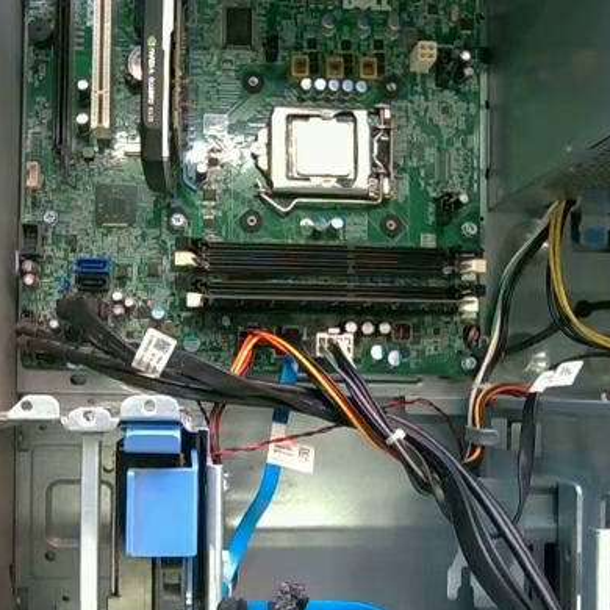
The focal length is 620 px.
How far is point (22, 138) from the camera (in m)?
0.323
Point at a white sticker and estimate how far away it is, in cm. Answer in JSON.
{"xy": [154, 352], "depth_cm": 25.5}
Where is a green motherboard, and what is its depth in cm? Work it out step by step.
Pixel: (210, 257)
Edges: (24, 188), (479, 188)
Span in the image = 479 - 24 = 455 px
Physical span ~ 24.2 cm
Depth = focal length * physical span / span in the image = 620 * 24.2 / 455 = 33.0 cm
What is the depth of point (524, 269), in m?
0.330
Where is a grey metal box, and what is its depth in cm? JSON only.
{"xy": [606, 94], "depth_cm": 24.5}
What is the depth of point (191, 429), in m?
0.193
